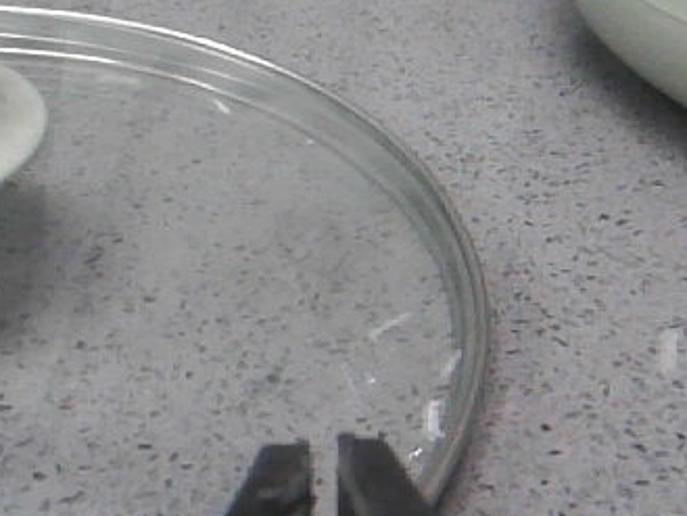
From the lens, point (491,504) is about 18 cm away.
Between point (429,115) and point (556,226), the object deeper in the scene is point (429,115).
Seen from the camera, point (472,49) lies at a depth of 34 cm.
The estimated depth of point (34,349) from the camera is 20 cm.
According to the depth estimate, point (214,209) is 24 cm from the camera.
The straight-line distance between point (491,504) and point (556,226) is 9 cm.
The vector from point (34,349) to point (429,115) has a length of 14 cm.
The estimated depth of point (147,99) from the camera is 29 cm.
